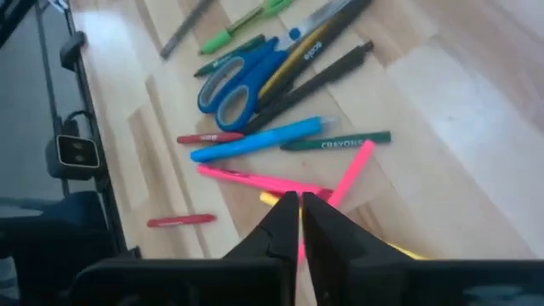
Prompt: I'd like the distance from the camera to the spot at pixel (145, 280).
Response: 4 cm

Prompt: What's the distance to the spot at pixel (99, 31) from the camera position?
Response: 41 cm

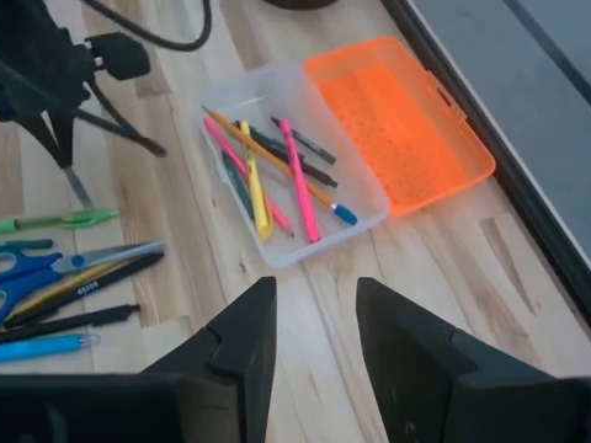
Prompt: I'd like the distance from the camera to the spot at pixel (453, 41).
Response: 187 cm

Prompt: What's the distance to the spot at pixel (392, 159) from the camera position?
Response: 45 cm

